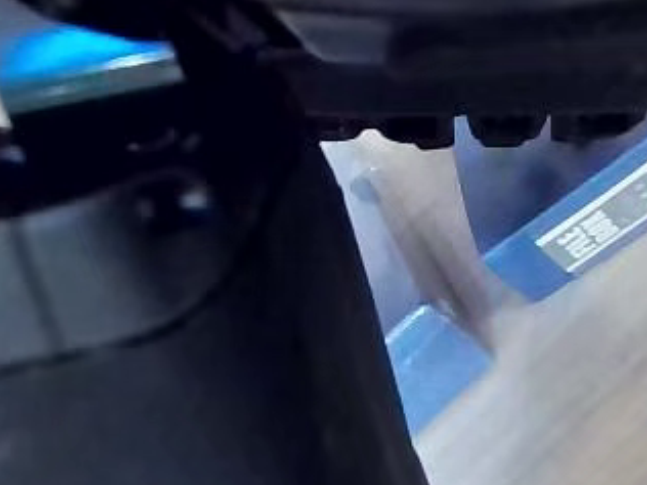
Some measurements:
Operator: Range to the surface at [134, 269]? Use cm. Number only.
Robot: 4.5
Operator: Can you tell how far the surface at [332, 236] is from the camera? Use cm. Number only.
Robot: 6.6
Operator: How far does the surface at [111, 449] lie from the point of view of this shot? Use cm. Number only.
Robot: 5.0
Operator: Distance of the surface at [297, 234] from the lens? Use cm. Number only.
Robot: 5.7
